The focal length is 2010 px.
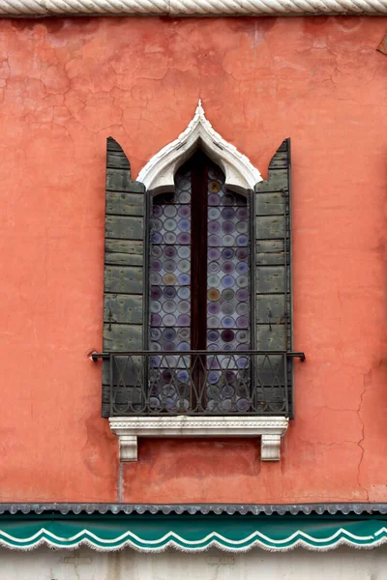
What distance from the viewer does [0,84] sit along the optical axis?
15.8 meters

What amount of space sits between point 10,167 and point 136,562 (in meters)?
3.38

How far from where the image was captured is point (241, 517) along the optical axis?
1384 cm

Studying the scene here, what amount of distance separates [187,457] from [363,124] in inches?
119

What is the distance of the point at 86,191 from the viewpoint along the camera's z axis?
15467mm

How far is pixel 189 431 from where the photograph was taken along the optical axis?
14.5m

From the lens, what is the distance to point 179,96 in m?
15.7

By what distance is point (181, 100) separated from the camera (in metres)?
15.7

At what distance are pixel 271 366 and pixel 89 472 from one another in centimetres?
154

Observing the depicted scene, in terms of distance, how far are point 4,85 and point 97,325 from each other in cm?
216

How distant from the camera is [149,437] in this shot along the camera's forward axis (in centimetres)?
1458

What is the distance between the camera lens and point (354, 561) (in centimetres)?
1401

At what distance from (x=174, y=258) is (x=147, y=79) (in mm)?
1468

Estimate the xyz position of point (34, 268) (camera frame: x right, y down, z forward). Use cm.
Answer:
(-121, -17, 1525)

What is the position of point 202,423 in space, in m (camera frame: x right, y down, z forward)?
(0.07, 0.96, 14.42)

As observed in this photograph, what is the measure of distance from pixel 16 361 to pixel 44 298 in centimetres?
53

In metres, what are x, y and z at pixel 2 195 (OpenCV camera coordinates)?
(-1.47, -0.73, 15.47)

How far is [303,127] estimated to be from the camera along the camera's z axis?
15609 mm
